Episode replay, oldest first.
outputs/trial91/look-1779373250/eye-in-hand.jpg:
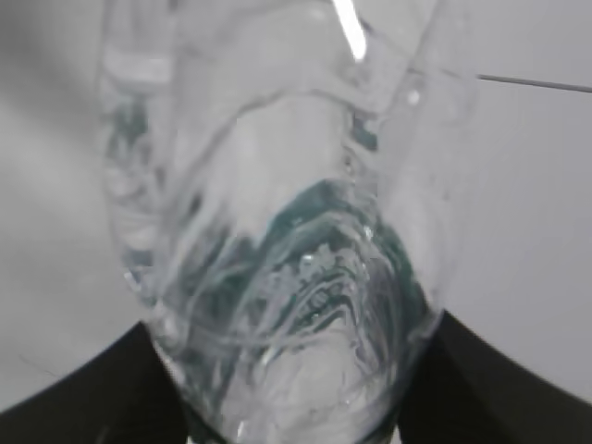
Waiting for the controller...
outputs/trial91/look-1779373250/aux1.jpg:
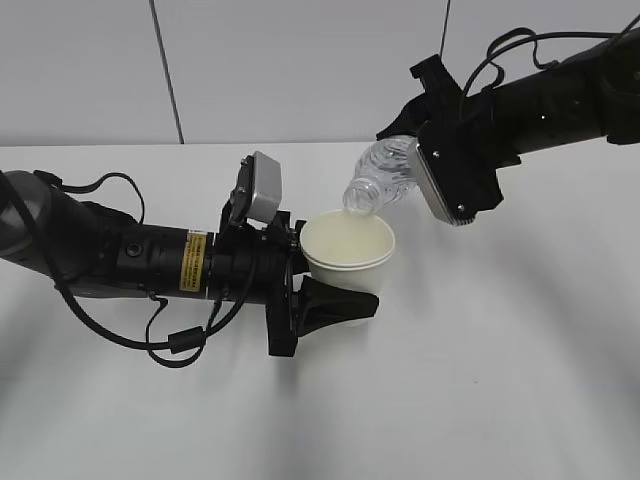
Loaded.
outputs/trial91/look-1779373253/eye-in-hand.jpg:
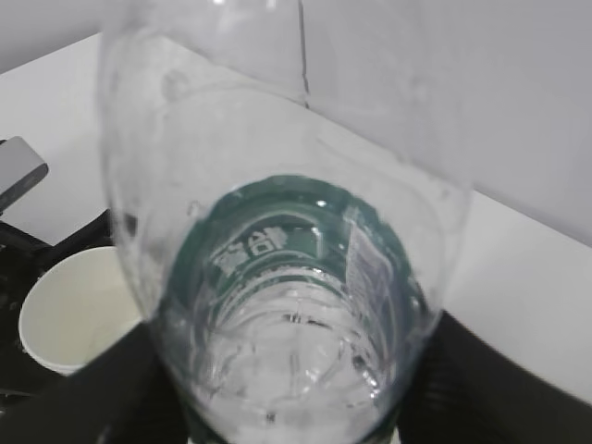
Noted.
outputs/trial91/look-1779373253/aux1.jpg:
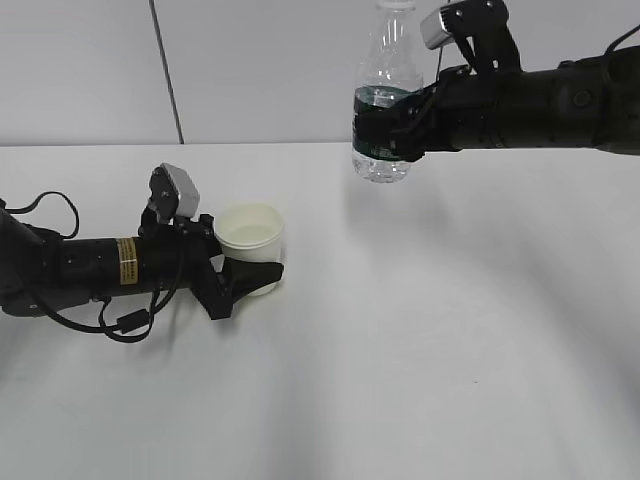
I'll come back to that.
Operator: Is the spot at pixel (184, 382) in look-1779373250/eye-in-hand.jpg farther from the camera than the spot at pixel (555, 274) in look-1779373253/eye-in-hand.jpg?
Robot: No.
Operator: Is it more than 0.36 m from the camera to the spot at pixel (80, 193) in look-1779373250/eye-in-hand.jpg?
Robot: No.
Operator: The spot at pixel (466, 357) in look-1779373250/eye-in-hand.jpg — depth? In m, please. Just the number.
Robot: 0.079
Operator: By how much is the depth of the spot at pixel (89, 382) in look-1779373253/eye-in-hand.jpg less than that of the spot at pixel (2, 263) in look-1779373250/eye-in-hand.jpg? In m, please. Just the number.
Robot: 0.138
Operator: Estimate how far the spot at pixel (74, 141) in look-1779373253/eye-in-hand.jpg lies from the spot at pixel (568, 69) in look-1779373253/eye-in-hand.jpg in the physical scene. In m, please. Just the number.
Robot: 0.493
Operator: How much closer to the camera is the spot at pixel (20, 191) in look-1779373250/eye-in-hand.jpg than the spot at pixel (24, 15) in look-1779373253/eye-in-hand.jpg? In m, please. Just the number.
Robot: 0.439
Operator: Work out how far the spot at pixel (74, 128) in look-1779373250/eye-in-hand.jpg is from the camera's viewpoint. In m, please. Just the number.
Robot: 0.222
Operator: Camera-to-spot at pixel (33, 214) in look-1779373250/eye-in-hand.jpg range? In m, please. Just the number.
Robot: 0.216
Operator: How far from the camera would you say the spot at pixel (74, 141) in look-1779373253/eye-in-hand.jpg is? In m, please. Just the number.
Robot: 0.530
